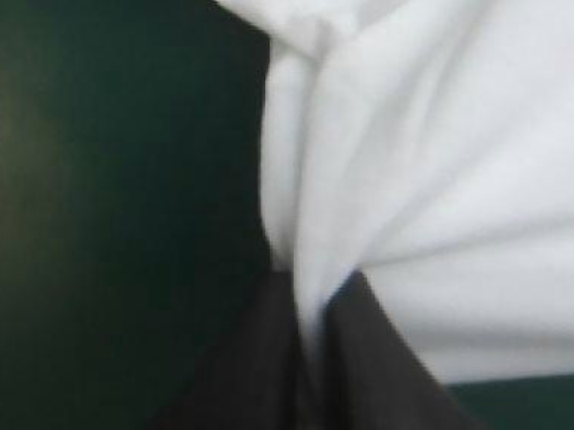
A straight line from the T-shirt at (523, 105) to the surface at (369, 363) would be 6.7 centimeters long.
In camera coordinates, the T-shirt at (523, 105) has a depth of 13.3 centimeters.
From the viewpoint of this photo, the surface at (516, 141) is 13.2 centimeters away.
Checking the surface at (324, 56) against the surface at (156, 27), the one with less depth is the surface at (324, 56).
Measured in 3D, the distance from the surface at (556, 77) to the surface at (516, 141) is 1.5 centimeters.
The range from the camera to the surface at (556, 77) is 13.5 centimeters.
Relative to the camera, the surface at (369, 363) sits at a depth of 8.9 centimeters.
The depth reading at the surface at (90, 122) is 16.6 centimeters.
